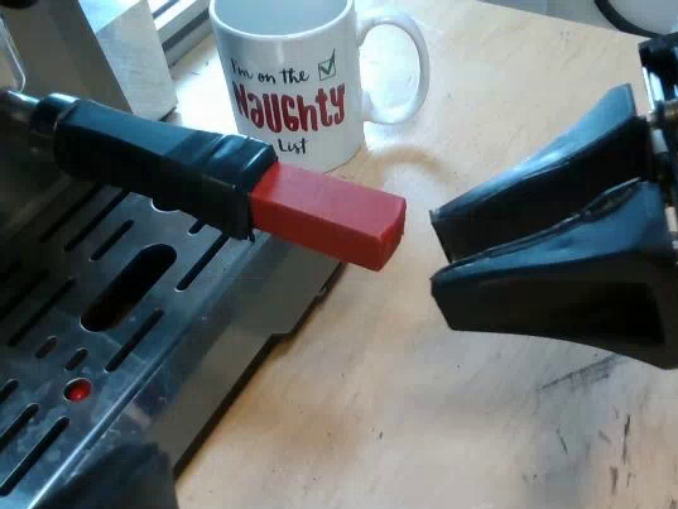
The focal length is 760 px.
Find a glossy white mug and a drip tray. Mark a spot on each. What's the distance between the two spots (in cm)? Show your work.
Glossy white mug: at (297, 76), depth ≈ 42.8 cm
Drip tray: at (76, 291), depth ≈ 34.6 cm
Gap across the image ≈ 15.0 cm
Depth gap = 42.8 - 34.6 = 8.2 cm
Straight-line distance = sqrt(gap across the image^2 + depth gap^2) = sqrt(15.0^2 + 8.2^2) = 17.1 cm
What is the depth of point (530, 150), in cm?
49.6
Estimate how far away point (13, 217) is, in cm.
37.1
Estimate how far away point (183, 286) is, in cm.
34.8
